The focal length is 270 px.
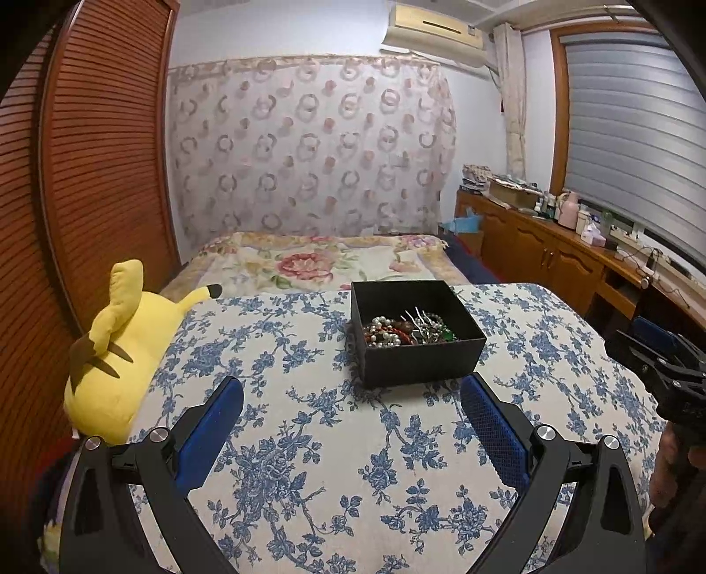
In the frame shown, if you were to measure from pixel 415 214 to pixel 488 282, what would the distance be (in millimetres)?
1275

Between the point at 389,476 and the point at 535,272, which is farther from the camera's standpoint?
the point at 535,272

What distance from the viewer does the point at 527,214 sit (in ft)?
4.82

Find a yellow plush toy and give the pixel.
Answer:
(114, 352)

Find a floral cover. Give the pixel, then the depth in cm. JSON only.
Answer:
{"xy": [317, 260], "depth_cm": 123.8}

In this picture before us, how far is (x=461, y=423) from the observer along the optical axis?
0.23 m

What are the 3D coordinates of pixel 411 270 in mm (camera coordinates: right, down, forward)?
(261, -134, 1183)

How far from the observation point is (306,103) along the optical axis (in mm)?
1627

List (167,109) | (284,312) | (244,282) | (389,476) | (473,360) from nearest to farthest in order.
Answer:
(389,476)
(473,360)
(284,312)
(244,282)
(167,109)

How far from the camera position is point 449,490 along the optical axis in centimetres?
17.1

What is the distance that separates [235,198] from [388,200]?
124.5 centimetres

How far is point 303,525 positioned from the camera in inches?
5.77

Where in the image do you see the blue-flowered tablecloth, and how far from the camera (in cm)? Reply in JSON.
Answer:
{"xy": [309, 441], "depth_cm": 21.4}

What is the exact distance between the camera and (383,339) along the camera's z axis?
30.7 centimetres

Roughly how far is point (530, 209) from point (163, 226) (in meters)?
2.20

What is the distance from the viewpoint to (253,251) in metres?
1.27

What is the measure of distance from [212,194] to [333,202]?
3.228 ft

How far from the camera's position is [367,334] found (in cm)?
30.3

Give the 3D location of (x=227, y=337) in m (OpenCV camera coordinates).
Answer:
(-0.166, 0.048, 0.329)

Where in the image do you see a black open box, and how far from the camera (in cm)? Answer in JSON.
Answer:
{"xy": [419, 359], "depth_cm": 25.4}

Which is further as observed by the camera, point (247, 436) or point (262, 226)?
point (262, 226)
